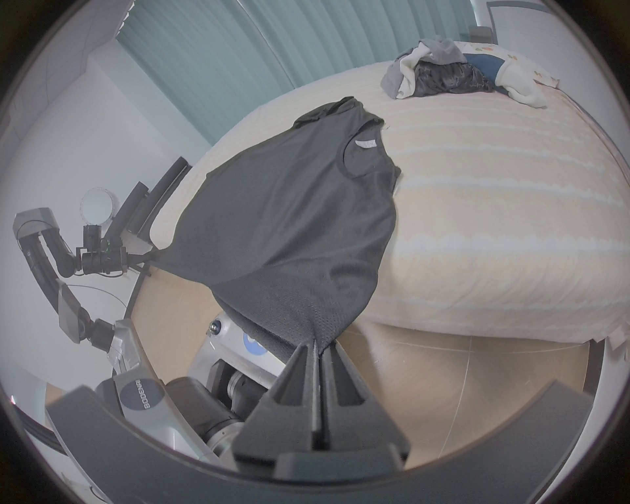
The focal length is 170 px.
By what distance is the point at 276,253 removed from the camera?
0.19 meters

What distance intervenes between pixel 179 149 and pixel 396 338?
2963mm

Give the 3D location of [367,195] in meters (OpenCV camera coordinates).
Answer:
(0.062, -0.066, 0.187)

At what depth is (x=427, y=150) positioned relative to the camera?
186 mm

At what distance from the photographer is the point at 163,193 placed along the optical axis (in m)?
1.66

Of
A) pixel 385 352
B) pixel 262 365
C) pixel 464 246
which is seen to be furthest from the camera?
pixel 385 352

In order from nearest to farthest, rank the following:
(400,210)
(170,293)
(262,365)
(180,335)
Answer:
1. (400,210)
2. (262,365)
3. (180,335)
4. (170,293)

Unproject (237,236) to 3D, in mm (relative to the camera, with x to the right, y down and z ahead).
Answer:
(-123, -26, 255)

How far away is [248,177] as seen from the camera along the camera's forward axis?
1.174 ft

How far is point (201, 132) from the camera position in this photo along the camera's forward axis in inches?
73.14

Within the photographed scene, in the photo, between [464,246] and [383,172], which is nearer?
[464,246]

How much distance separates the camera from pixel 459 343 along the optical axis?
0.36 meters

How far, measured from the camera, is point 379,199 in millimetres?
177

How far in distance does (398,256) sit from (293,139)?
373 millimetres

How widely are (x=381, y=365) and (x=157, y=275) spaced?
236.3cm

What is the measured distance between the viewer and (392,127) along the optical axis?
0.24m

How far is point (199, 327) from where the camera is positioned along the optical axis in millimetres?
867

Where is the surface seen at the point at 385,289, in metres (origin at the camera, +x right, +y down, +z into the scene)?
(0.080, 0.042, 0.181)

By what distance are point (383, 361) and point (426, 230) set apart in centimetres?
46.3

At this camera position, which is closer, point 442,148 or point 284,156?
point 442,148

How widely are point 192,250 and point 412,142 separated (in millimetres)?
440

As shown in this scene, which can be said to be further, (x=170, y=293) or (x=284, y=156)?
(x=170, y=293)

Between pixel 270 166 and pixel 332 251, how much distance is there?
278 millimetres
